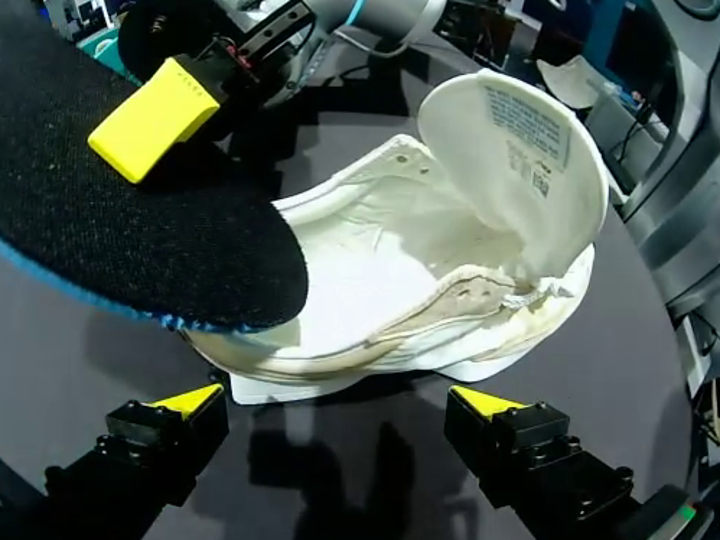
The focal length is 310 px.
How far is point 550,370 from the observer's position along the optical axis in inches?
7.74

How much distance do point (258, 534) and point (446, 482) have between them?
0.127 meters

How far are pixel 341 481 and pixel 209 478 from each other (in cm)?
8.6

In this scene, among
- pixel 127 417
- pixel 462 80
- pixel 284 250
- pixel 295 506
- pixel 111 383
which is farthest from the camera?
pixel 111 383

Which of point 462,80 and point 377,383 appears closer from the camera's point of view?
point 462,80

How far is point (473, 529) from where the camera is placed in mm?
138

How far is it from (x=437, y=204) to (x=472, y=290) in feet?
0.214

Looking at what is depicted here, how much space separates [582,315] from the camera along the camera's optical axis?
22.1 cm

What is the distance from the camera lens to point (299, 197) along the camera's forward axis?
0.150m

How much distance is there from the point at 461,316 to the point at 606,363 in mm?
211

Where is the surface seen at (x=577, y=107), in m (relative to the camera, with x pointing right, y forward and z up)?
(1.411, 1.386, 1.061)

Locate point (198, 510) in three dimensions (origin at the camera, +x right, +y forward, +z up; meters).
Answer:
(-0.105, 0.132, -0.157)

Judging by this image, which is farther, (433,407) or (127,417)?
(433,407)

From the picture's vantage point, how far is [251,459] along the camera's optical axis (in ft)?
0.514

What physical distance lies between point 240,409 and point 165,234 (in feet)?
0.481

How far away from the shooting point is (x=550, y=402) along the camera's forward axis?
0.184m

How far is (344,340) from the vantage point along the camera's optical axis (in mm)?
113

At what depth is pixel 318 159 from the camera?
0.285 m

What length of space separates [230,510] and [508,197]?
23.2 centimetres

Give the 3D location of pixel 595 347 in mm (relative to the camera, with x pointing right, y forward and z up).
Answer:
(211, 207, -66)

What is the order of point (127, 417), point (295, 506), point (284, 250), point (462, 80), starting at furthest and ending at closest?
point (295, 506)
point (284, 250)
point (462, 80)
point (127, 417)

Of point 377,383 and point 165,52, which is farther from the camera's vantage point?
point 377,383

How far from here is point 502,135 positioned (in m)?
0.091
